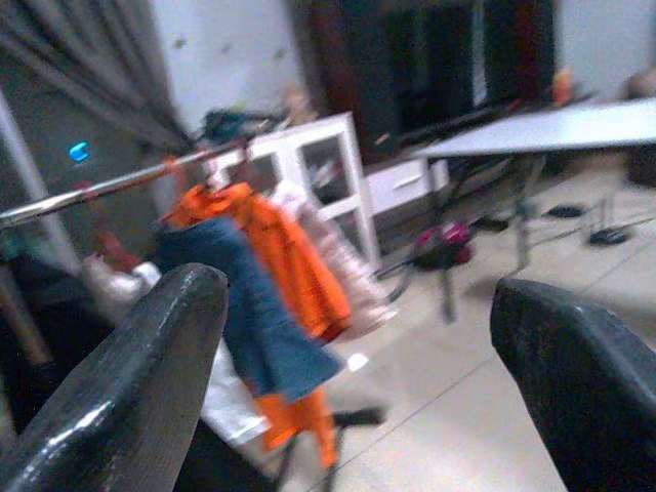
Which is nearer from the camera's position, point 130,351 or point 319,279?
point 130,351

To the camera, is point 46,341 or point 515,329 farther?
point 46,341

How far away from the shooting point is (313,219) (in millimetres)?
985

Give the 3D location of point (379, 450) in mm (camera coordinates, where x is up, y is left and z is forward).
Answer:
(-557, -132, 1135)

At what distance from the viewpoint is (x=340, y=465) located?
1118 mm

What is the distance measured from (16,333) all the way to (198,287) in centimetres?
49.5

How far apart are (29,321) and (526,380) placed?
52.1 cm

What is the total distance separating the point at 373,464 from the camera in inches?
43.16

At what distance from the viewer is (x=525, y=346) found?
0.09 m

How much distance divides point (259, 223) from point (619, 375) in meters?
0.77

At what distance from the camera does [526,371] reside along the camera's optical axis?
8.7cm

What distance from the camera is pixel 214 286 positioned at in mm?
92

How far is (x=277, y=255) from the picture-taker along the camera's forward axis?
2.631ft

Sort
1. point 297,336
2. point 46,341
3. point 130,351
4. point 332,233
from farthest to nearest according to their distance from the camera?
point 332,233, point 297,336, point 46,341, point 130,351

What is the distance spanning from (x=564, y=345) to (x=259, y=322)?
2.069 ft

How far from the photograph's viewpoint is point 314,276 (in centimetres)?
79.0

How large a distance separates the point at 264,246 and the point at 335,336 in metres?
0.22

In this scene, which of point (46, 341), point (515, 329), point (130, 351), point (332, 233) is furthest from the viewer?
point (332, 233)

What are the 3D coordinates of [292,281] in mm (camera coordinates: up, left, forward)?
(-69, 73, 799)

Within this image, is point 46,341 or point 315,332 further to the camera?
point 315,332

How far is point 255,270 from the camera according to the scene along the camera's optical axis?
68.9 centimetres

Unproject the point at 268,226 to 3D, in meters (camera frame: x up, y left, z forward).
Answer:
(0.036, 0.120, 0.798)

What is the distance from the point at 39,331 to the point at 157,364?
0.49m
